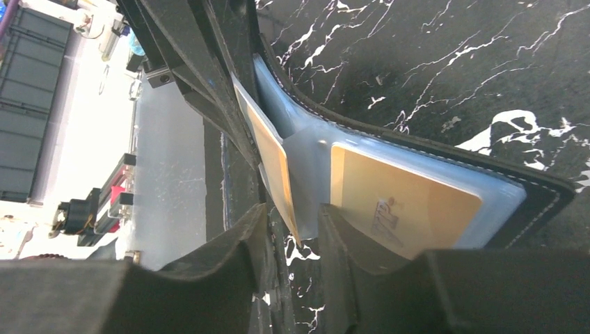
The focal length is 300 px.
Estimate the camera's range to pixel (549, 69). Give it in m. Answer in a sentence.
The distance between the lens and pixel (549, 69) is 0.159 meters.
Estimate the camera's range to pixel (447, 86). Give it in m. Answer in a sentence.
The distance between the lens and pixel (447, 86) is 0.199 meters.
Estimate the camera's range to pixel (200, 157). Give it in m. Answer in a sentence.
The distance between the lens and pixel (200, 157) is 0.474 meters.
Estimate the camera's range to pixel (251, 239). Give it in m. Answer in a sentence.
The distance between the lens and pixel (251, 239) is 0.116 meters.
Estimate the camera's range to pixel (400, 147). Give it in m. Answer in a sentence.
The distance between the lens and pixel (400, 147) is 0.101 meters.
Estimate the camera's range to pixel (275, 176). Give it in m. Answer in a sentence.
The distance between the lens and pixel (275, 176) is 0.143 meters.
